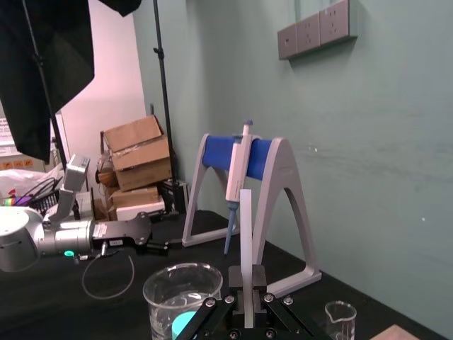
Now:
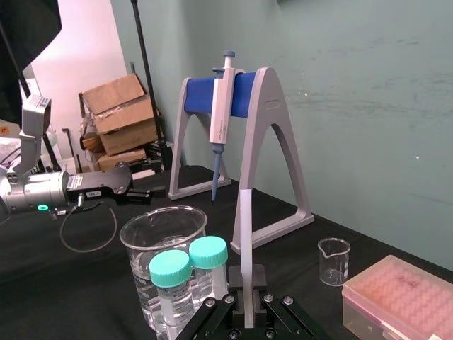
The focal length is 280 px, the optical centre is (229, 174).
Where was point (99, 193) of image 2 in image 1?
[121, 242]
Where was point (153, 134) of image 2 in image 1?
[167, 173]
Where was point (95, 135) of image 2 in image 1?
[111, 170]
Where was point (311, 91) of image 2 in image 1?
[320, 147]
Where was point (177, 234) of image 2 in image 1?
[193, 289]
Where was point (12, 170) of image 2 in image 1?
[47, 218]
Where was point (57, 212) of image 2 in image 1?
[80, 257]
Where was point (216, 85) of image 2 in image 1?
[234, 149]
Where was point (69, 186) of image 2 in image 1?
[94, 234]
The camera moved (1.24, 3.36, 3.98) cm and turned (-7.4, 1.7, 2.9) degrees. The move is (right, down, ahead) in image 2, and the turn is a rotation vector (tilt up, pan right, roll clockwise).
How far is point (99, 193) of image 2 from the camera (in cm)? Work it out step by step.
Match in image 1: (121, 242)
Lens distortion: small
Corrected for the turn = (121, 242) rotated by (7.4, -1.7, -2.9) degrees = (117, 211)
Shift in x = 117 - 99 = 18 px
Pixels from centre = 117 - 229 = -112 px
Depth = (focal length * move right - pixels from centre * move ahead) / shift = (280 * 1.24 - (-112) * 3.98) / 18 = (347.2 - (-445.76)) / 18 = 792.96 / 18 = 44.1 cm
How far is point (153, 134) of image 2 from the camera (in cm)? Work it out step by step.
Match in image 1: (167, 173)
Lens distortion: small
Corrected for the turn = (167, 173) rotated by (7.4, -1.7, -2.9) degrees = (157, 140)
Shift in y = 140 - 134 = 6 px, too small to triangulate
Estimated depth ≈ 188.1 cm
